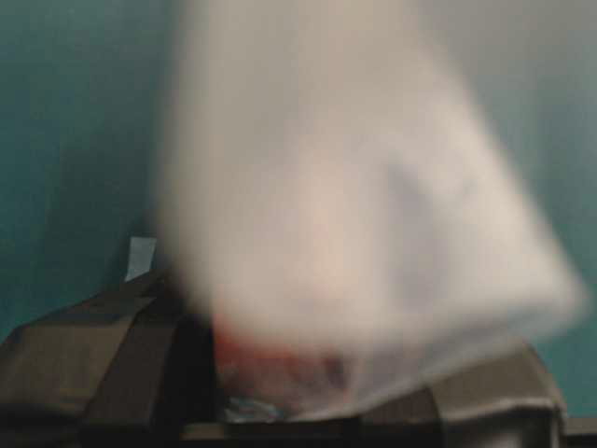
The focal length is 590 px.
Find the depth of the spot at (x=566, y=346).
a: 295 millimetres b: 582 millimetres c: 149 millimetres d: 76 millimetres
c
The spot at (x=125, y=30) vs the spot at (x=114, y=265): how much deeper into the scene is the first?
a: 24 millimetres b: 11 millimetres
a
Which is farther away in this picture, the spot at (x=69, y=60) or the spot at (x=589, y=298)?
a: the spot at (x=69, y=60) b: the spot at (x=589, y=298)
a
